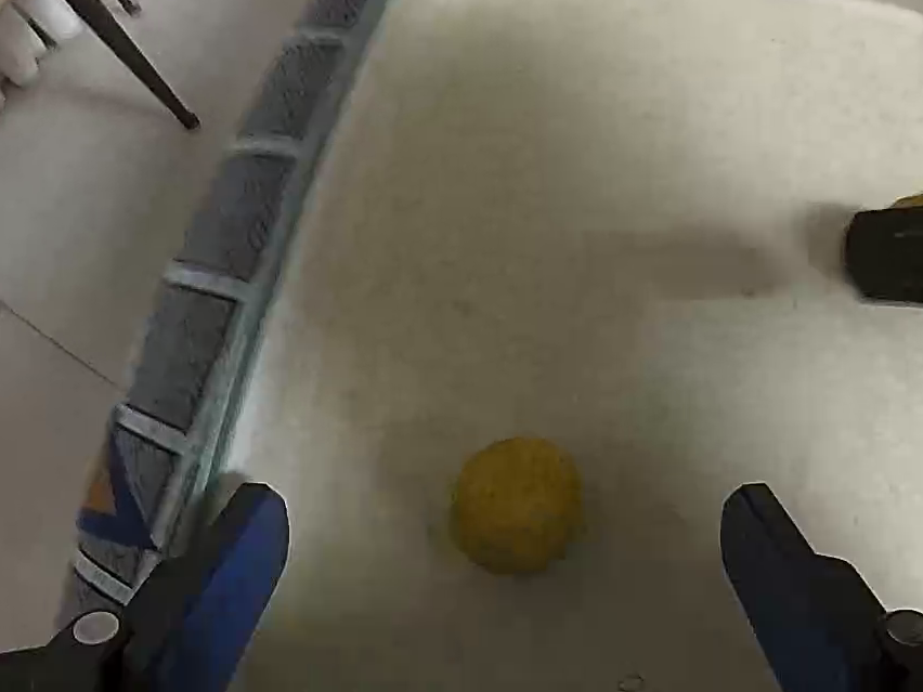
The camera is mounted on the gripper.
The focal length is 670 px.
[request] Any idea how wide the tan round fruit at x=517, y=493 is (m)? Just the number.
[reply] 0.023
